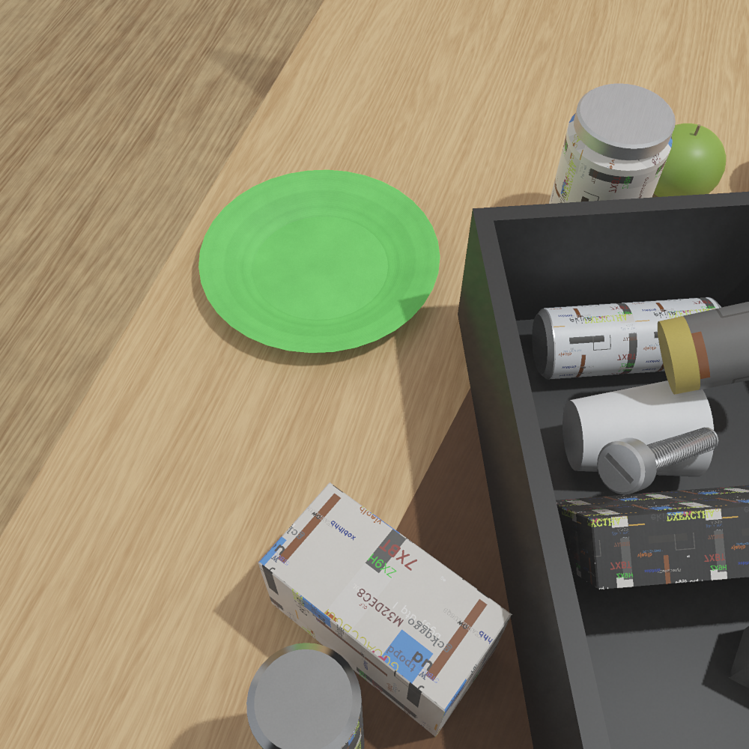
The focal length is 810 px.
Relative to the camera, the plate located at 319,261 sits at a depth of 27.1 inches.
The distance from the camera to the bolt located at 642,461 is 17.5 inches.
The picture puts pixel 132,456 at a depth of 23.3 inches.
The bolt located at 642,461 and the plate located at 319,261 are 13.4 inches apart.
